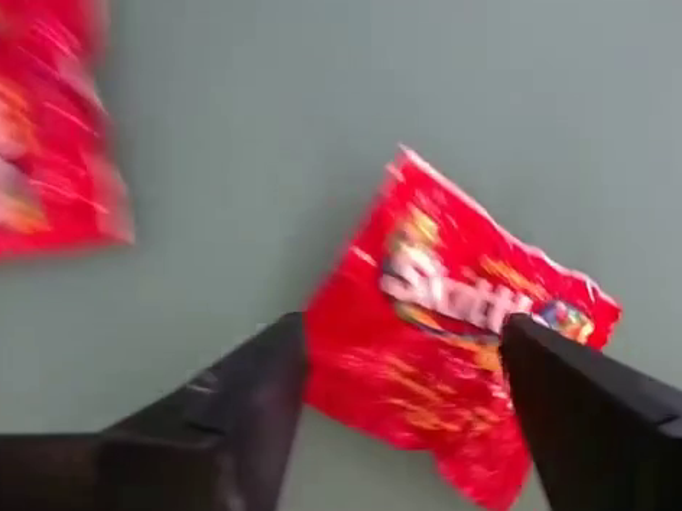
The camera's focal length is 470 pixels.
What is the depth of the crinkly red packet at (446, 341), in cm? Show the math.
Actual size ~ 6.4 cm
Edge pixels: (387, 441), (510, 235)
Size in the image = sqrt((510 - 387)**2 + (441 - 235)**2) = 240 px
Depth = focal length * actual size / size in the image = 470 * 6.4 / 240 = 12.5 cm
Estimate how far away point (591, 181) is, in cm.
15.1
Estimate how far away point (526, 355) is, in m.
0.093
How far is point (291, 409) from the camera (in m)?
0.090
